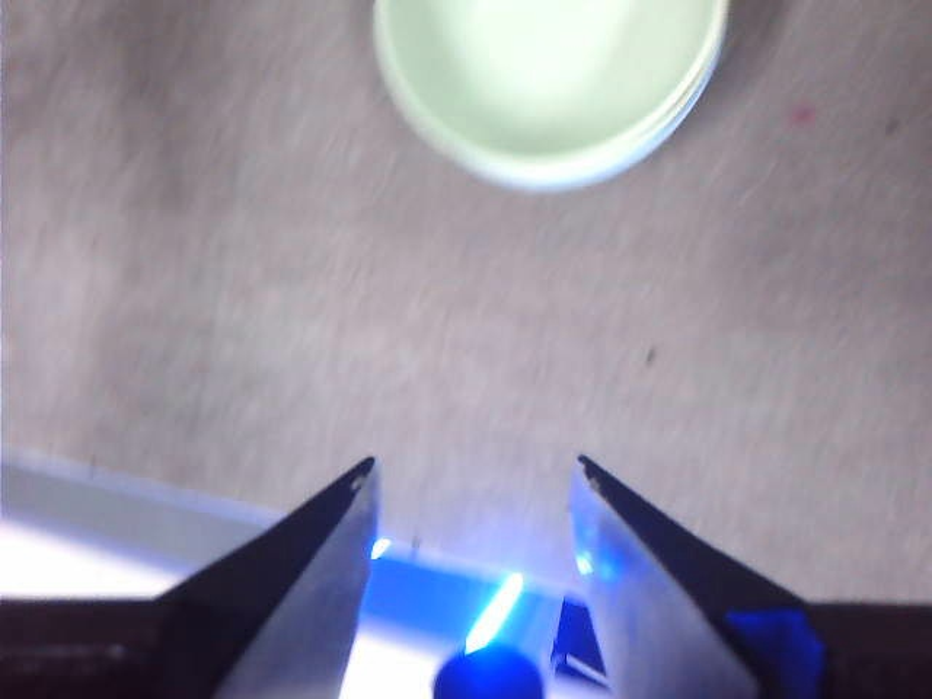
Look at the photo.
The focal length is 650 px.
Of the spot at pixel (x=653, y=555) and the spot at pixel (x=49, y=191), the spot at pixel (x=653, y=555) is higher.
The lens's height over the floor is 336 millimeters.
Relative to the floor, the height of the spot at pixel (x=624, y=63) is 15 millimeters.
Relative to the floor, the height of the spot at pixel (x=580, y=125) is 21 millimeters.
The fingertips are 217 millimeters off the floor.
